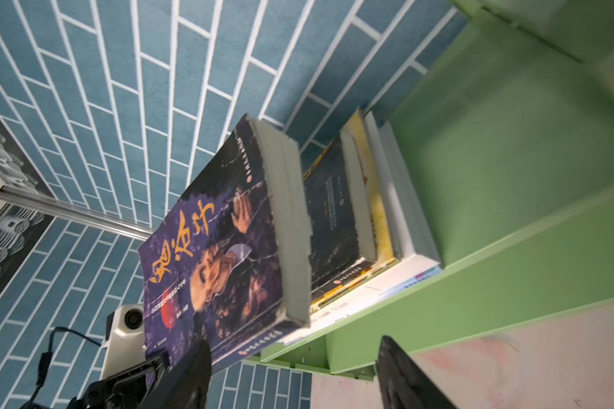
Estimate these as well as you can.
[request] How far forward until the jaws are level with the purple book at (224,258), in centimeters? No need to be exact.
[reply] approximately 8 cm
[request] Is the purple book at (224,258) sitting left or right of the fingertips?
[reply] left
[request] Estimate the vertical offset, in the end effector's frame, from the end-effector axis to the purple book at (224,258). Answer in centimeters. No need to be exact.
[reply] 2 cm down
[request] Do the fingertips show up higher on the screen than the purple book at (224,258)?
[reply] no
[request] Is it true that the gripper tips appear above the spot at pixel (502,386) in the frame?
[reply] yes
